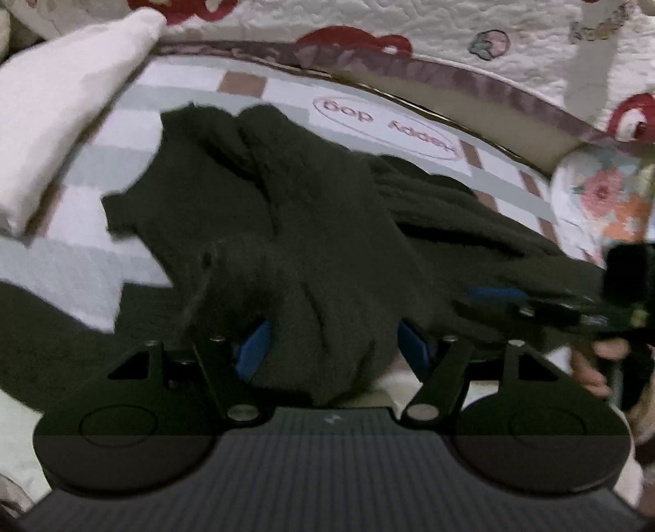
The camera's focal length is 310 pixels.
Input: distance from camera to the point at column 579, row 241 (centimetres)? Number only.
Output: 55.6
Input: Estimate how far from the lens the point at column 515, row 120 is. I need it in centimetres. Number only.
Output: 50.0
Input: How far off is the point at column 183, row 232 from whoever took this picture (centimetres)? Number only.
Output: 26.8
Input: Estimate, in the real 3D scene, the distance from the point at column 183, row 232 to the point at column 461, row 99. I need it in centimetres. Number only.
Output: 51.4
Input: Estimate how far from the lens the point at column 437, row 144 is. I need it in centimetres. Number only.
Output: 48.6
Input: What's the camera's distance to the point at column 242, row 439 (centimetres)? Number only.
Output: 5.1
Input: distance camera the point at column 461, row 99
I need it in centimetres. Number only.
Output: 47.9
